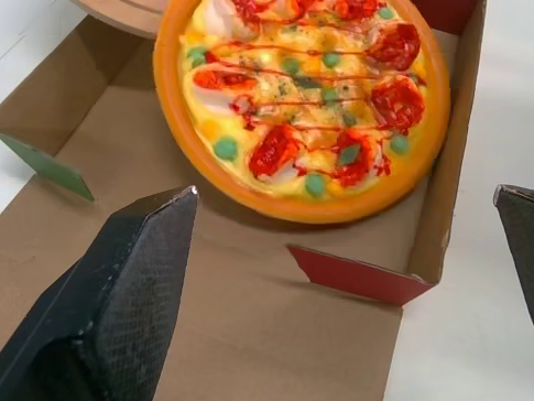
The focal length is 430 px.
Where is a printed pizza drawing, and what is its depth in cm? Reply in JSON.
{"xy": [302, 67], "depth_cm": 24.6}
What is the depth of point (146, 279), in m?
0.07
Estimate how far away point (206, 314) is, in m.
0.20
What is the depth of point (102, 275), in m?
0.06
